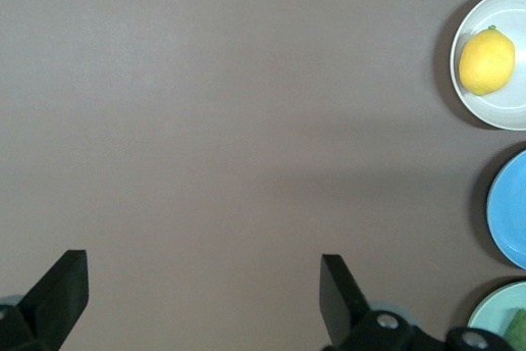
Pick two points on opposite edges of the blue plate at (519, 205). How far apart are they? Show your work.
Real size ≈ 16.7 cm
Edges: (519, 153), (519, 266)
Size in the image = 266 − 153 = 113 px
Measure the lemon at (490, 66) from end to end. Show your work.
Real size ≈ 7.2 cm
Edges: (466, 42), (507, 83)
Size in the image = √((507 − 466)² + (83 − 42)²) = 58 px
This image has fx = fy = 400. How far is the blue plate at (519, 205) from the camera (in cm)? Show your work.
Distance from the camera = focal length × real size ÷ size in the image = 400 × 16.7 ÷ 113 = 59.1 cm
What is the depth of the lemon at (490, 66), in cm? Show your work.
Distance from the camera = focal length × real size ÷ size in the image = 400 × 7.2 ÷ 58 = 49.7 cm
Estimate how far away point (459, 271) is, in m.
0.593
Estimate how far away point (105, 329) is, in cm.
61.8
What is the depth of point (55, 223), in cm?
60.3
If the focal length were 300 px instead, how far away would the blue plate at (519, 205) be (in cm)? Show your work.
Distance from the camera = focal length × real size ÷ size in the image = 300 × 16.7 ÷ 113 = 44.3 cm
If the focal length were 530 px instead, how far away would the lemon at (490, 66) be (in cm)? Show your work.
Distance from the camera = focal length × real size ÷ size in the image = 530 × 7.2 ÷ 58 = 65.8 cm
